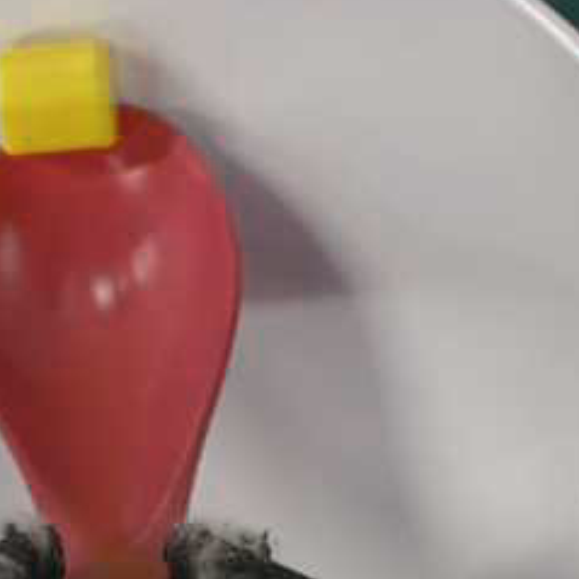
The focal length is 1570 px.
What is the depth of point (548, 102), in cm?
18.4
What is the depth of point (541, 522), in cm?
20.7
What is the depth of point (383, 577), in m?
0.225
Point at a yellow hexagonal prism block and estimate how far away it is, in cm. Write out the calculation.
Location: (54, 95)
Edges: (49, 36), (59, 152)
Size in pixels = sqrt((59 - 49)^2 + (152 - 36)^2) = 116 px
Actual size ≈ 1.4 cm
Depth = focal length * actual size / size in pixels = 1570 * 1.4 / 116 = 18.9 cm
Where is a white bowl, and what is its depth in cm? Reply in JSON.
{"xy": [512, 340], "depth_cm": 20.7}
